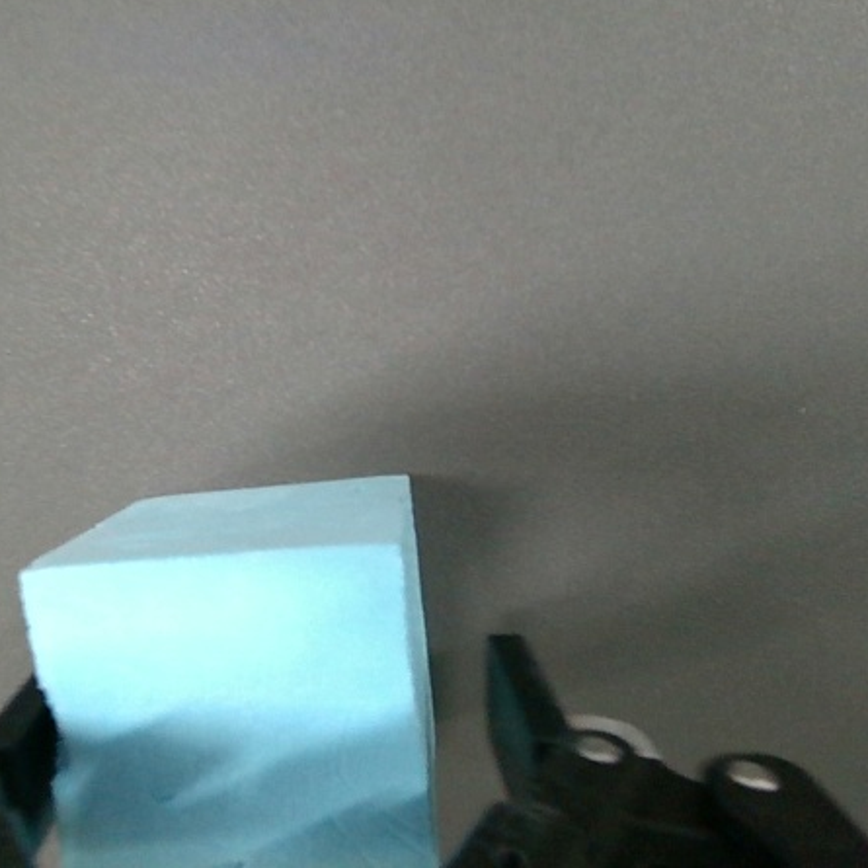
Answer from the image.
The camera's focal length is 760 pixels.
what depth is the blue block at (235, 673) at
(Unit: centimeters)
11.6 cm
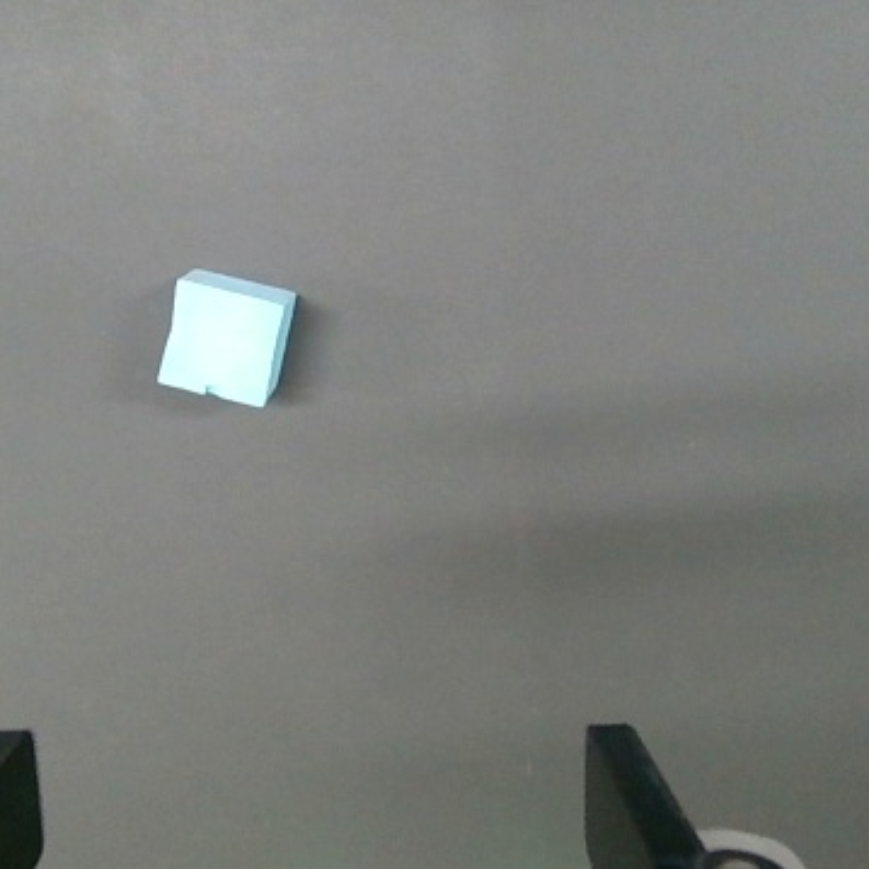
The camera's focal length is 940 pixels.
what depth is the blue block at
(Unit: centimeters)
51.9 cm
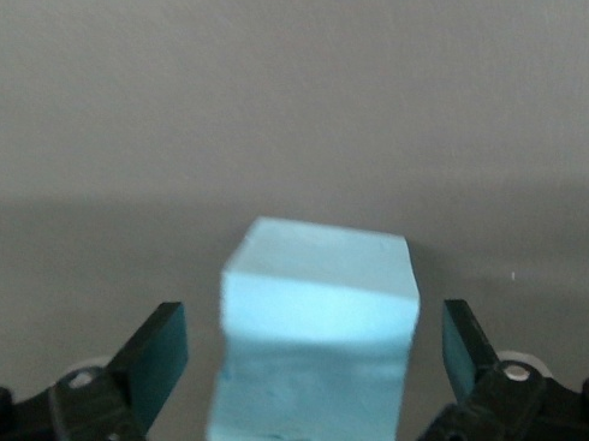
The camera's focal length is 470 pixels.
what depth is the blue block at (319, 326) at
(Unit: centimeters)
14.5 cm
